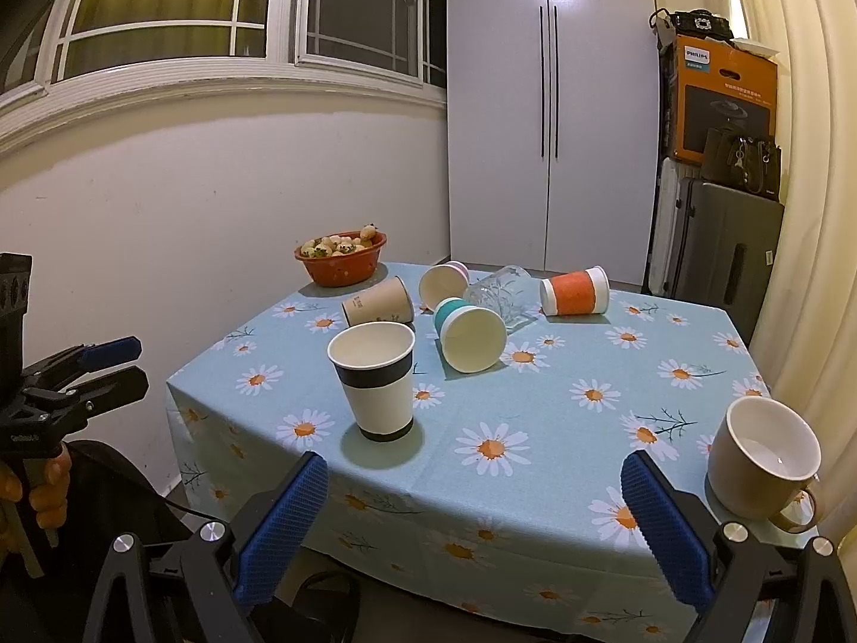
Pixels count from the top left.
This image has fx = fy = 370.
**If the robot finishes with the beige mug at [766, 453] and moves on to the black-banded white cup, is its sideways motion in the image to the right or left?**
Left

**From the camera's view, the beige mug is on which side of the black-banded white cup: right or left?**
Right

